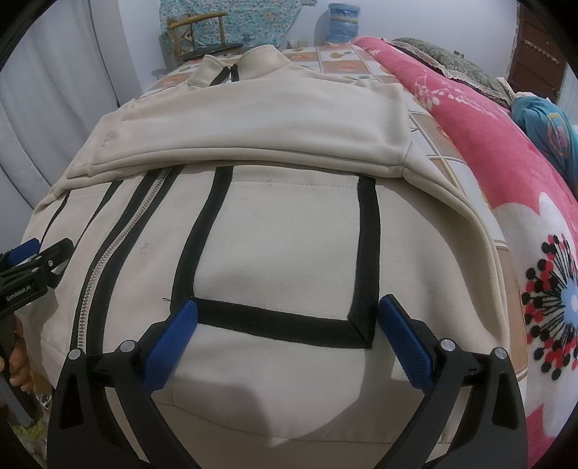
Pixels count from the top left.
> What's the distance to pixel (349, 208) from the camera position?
0.144 m, roughly.
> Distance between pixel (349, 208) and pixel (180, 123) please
approx 0.202 m
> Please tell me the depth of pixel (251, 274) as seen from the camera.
Somewhere near 0.121 m.
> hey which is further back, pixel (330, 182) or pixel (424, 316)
Pixel (330, 182) is further.
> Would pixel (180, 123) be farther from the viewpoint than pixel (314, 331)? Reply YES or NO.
YES
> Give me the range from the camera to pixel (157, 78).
Depth: 1.312 m.
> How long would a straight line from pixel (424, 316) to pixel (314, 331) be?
Around 0.064 m, point to point.
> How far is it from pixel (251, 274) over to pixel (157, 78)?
My estimate is 2.140 m.
